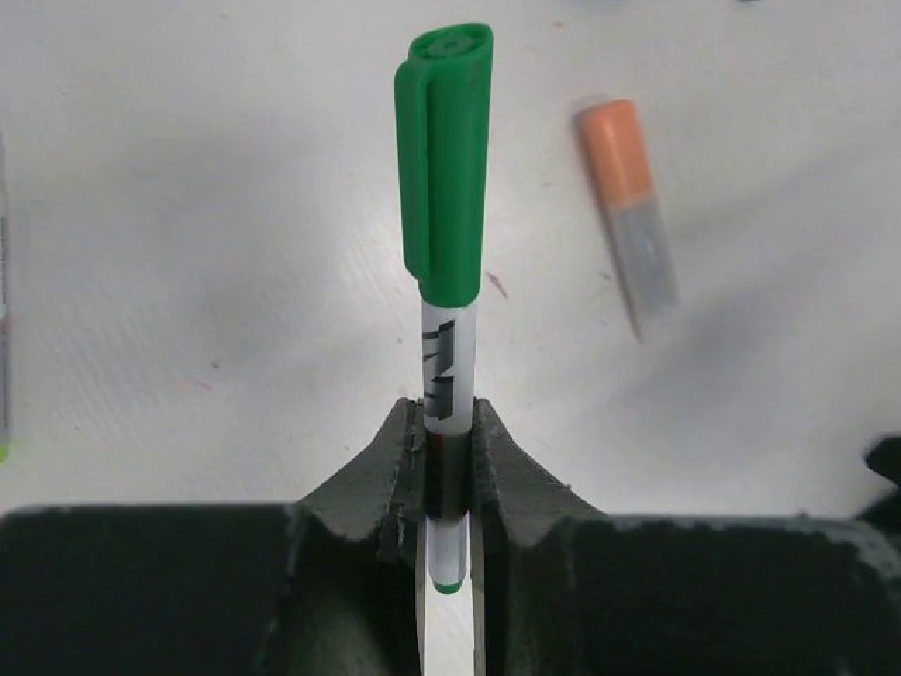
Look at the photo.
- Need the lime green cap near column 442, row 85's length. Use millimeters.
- 42 millimetres
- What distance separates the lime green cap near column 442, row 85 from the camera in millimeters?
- 74 millimetres
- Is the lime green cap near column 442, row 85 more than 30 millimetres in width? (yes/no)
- no
